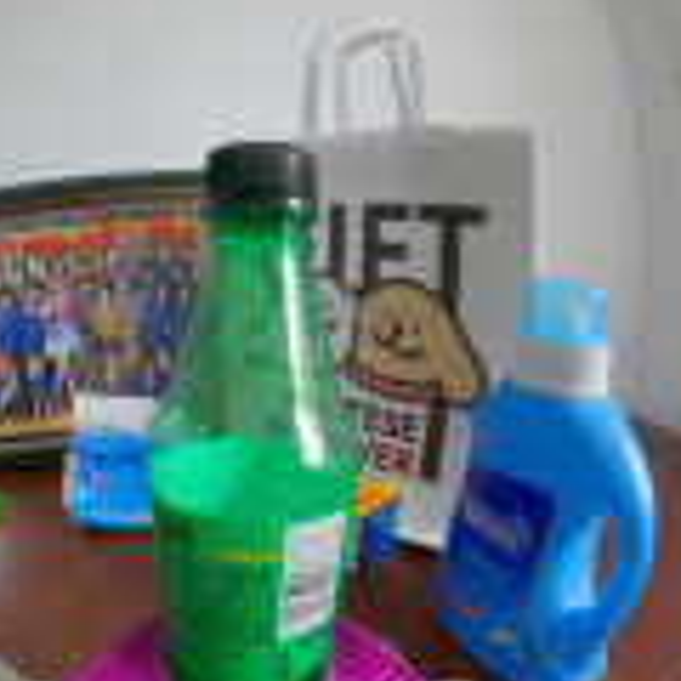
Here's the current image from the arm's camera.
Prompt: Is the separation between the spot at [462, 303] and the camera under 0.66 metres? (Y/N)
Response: Y

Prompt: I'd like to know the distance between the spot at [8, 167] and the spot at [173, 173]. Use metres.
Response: 0.230 metres

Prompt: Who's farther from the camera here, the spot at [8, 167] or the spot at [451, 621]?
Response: the spot at [8, 167]

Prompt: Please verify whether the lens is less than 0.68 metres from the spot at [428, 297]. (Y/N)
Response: Y

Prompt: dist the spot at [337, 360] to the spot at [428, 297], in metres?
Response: 0.104 metres

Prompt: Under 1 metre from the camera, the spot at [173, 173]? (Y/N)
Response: Y

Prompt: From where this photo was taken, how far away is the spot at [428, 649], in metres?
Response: 0.288 metres

